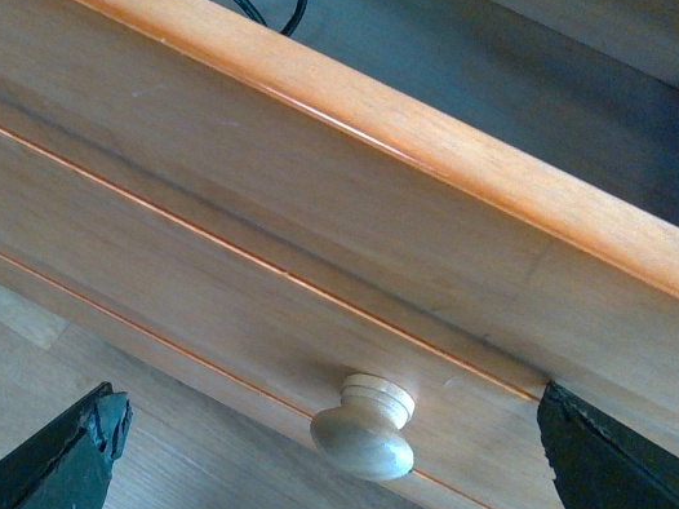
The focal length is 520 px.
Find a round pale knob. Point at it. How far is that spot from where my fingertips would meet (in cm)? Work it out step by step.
Where the fingertips would meet: pixel (317, 394), depth ≈ 10.0 cm
Round pale knob: pixel (358, 434), depth ≈ 11.0 cm
Forward = object depth − fingertip depth = 11.0 − 10.0 = 1.0 cm
Right of the fingertips ≈ 1.0 cm
Down from the fingertips ≈ 1.1 cm
Straight-line distance = √(forward² + right² + down²) = √(1.0² + 1.0² + 1.1²) = 1.8 cm
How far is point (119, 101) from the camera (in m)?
0.083
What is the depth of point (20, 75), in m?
0.091
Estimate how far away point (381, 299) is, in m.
0.094
